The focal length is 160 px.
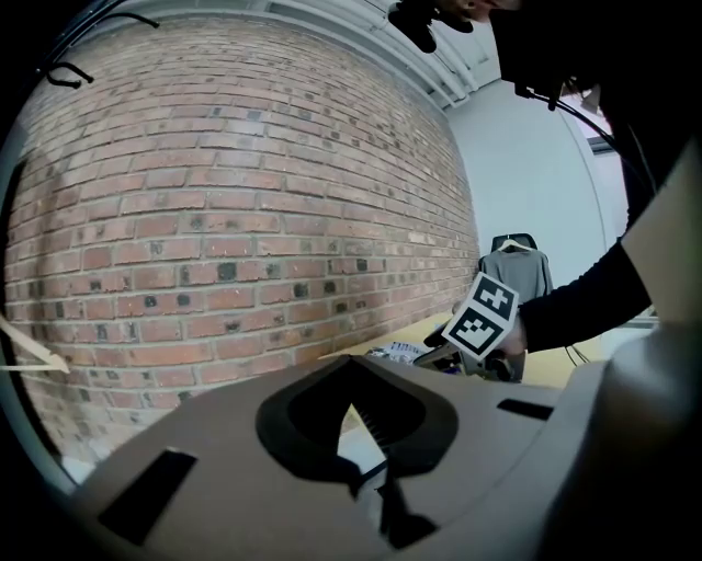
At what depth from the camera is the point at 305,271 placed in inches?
16.79

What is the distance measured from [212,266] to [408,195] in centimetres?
76.3

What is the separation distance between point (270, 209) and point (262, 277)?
0.562 ft

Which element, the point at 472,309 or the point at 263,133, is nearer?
the point at 472,309

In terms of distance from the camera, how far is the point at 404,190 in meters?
0.658

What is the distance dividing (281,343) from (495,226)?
1731mm

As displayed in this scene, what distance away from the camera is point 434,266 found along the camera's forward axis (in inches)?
30.39

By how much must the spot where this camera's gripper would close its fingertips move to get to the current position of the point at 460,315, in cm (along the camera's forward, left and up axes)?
(7.4, -13.5, 0.5)

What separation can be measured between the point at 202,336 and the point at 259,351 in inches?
5.44

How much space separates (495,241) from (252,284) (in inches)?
57.95

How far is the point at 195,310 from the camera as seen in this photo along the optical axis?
0.285m

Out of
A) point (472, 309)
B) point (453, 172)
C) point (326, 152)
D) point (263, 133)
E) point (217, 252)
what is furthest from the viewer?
point (453, 172)

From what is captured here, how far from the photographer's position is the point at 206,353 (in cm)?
29.0

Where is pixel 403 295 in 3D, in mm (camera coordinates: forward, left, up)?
(632, -219, -73)

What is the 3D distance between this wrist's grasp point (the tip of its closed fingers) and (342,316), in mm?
381

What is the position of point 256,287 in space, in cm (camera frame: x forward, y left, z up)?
(36.1, 21.6, -2.5)

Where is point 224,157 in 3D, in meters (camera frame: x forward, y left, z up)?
(0.304, 0.312, 0.303)

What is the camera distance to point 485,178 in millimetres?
1108

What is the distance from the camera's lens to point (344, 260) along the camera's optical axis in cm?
49.2

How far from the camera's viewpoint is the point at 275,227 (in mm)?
385

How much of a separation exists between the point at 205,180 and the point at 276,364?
49.1 centimetres

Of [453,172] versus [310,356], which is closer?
[310,356]

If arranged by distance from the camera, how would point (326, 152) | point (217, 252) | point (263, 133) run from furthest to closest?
point (326, 152), point (263, 133), point (217, 252)

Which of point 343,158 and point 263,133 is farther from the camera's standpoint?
point 343,158

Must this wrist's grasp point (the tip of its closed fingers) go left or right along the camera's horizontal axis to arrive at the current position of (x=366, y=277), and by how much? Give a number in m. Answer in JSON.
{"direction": "right", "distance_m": 0.055}

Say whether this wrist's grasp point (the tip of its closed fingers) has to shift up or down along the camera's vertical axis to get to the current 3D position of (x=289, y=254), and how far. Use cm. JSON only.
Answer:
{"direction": "up", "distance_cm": 11.0}

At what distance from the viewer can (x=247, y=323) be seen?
34.6 centimetres
